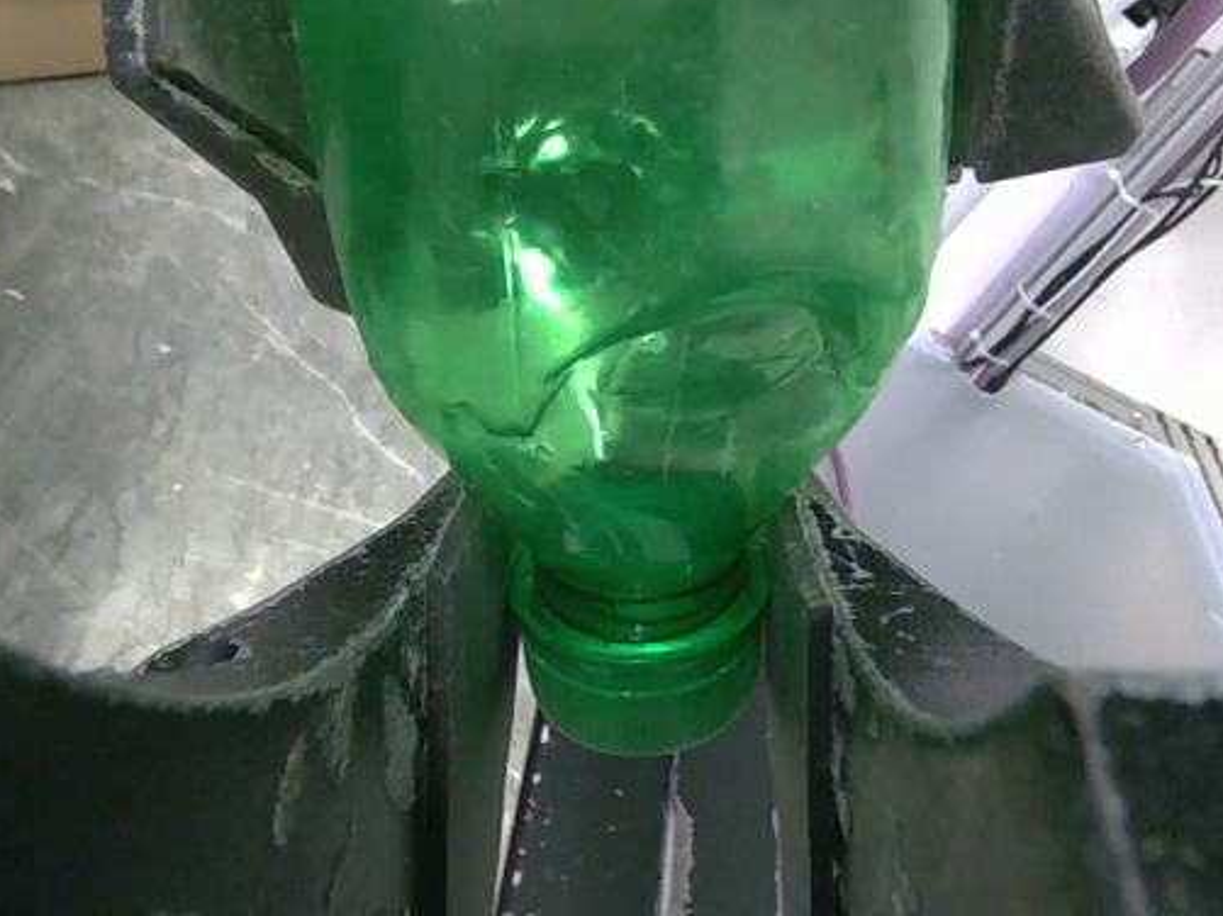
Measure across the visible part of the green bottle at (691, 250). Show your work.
Real span ≈ 5.7 cm
Opposite edges: (337, 250), (934, 250)
Apparent span = 934 - 337 = 597 px
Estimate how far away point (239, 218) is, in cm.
57.4
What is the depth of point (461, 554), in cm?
10.0
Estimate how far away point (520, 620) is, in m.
0.085
